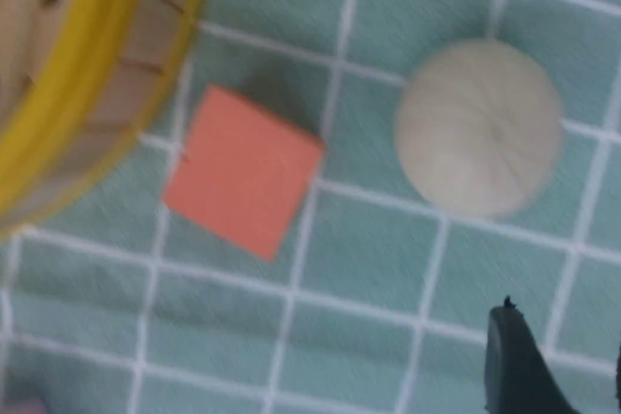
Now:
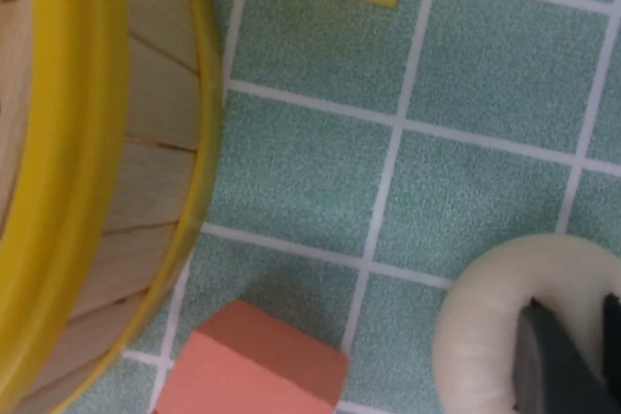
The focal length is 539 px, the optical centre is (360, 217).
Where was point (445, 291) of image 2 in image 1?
[401, 89]
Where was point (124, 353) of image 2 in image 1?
[140, 137]
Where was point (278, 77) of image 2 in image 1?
out of view
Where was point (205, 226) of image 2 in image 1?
[202, 23]
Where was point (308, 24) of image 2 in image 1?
out of view
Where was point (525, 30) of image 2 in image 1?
out of view
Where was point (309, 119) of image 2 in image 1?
out of view
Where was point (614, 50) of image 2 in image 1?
out of view
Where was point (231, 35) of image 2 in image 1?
out of view
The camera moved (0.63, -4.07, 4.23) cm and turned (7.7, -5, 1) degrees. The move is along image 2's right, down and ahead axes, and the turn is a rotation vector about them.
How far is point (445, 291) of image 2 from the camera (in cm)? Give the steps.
Same point in image 1: (401, 89)
Lens distortion: small
Corrected for the turn = (401, 89) rotated by (-7.7, 5, -1) degrees = (446, 162)
Parallax in y = 162 - 291 = -129 px
Pixels from centre = 162 - 217 = -55 px
Depth = (focal length * move down - pixels from centre * move ahead) / parallax = (539 * (-4.07) - (-55) * 4.23) / (-129) = (-2193.73 - (-232.65)) / (-129) = -1961.08 / (-129) = 15.2 cm
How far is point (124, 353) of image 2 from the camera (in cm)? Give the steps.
Same point in image 1: (140, 137)
Lens distortion: small
Corrected for the turn = (140, 137) rotated by (-7.7, 5, -1) degrees = (194, 215)
Parallax in y = 215 - 353 = -138 px
Pixels from centre = 215 - 217 = -2 px
Depth = (focal length * move down - pixels from centre * move ahead) / parallax = (539 * (-4.07) - (-2) * 4.23) / (-138) = (-2193.73 - (-8.46)) / (-138) = -2185.27 / (-138) = 15.8 cm
